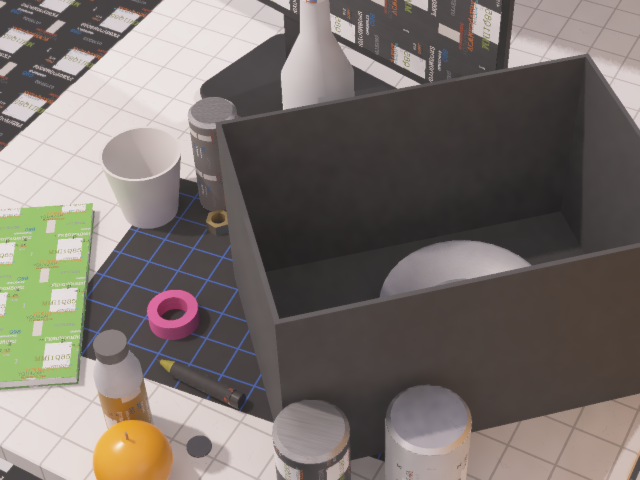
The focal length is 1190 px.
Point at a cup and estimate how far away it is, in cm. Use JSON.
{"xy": [141, 162], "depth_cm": 136.2}
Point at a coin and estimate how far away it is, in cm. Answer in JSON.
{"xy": [199, 446], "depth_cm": 113.9}
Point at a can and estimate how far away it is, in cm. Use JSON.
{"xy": [427, 435], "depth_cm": 101.0}
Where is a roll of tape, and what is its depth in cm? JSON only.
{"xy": [177, 325], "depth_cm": 122.2}
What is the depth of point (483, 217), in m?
1.317
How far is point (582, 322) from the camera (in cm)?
106.0
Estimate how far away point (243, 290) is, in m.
1.205
